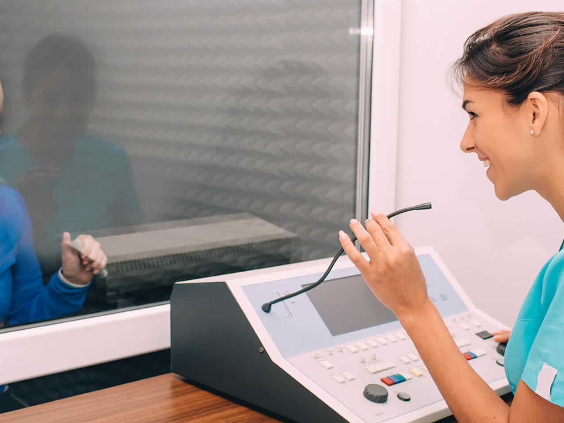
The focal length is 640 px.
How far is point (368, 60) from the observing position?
1.81 meters

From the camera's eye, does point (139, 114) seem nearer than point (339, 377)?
No

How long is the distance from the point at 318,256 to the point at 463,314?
51 cm

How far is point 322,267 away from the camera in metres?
1.28

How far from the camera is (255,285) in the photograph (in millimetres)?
1154

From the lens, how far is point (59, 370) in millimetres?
1266

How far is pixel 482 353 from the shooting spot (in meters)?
1.22

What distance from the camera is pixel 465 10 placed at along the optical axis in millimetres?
1673

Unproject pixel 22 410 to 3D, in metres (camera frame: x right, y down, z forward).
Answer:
(-0.44, 0.34, 1.11)

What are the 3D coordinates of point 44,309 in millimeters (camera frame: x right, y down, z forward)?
(-473, 196, 1297)

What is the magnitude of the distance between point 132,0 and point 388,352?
0.87 meters

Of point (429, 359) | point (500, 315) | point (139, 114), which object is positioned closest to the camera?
point (429, 359)

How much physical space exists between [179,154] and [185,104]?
113mm

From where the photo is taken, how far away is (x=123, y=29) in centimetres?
132

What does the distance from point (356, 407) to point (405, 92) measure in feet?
3.61

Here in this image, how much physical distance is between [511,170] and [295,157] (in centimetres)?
75

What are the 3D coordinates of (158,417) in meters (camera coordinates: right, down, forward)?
(-0.21, 0.34, 1.09)

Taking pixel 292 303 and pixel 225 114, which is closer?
pixel 292 303

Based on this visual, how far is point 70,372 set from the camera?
1.34 meters

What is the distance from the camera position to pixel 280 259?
168 centimetres

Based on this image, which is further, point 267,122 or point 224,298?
point 267,122

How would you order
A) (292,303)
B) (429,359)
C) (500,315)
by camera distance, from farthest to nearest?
(500,315), (292,303), (429,359)

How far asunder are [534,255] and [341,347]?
2.24ft
